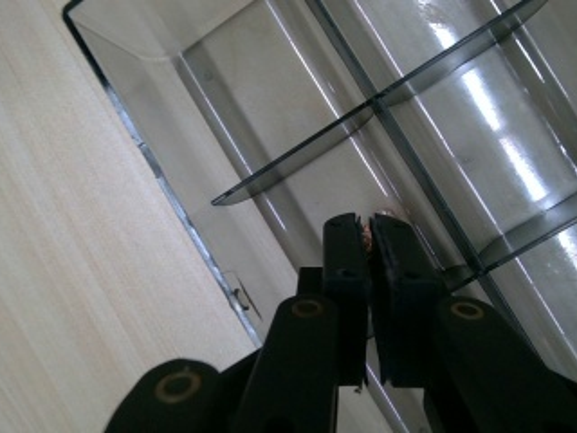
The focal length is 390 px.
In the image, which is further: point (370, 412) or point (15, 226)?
point (15, 226)

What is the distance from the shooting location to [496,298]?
0.129m

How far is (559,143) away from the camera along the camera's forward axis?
122 mm

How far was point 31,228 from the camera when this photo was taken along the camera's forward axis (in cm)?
17.0

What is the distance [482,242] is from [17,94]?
0.624 ft

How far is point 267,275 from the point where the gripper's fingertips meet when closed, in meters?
0.048

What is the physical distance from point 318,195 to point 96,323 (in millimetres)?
105

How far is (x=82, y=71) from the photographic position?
162 millimetres

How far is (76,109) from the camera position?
163 mm

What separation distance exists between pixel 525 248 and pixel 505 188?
27 millimetres

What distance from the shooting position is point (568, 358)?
0.125 metres

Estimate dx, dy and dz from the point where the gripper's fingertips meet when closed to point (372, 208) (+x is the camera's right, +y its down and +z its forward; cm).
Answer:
(1.1, -0.9, 2.7)

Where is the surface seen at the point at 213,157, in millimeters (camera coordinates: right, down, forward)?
(-28, -22, 151)

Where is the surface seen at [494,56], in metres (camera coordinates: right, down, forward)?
(0.069, -0.054, 0.125)

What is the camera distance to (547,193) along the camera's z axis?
12.3 centimetres

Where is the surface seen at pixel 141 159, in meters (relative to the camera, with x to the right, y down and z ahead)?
(-0.057, -0.022, 0.158)

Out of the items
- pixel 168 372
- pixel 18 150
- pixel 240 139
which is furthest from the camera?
pixel 18 150

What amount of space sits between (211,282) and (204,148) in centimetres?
5.1

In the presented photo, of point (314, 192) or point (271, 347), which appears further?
point (314, 192)

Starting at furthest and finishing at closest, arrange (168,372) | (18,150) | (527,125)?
1. (18,150)
2. (527,125)
3. (168,372)

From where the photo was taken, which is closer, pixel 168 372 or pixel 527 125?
pixel 168 372

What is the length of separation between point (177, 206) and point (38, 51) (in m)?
0.113

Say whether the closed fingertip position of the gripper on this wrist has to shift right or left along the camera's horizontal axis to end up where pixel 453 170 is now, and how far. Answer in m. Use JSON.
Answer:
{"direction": "right", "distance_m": 0.038}

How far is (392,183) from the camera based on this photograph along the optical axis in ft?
0.443

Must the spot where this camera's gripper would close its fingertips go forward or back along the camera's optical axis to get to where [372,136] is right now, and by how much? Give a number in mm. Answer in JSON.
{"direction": "forward", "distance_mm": 24}

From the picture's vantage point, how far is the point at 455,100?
129 mm

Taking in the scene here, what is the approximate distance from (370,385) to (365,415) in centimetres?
1.4
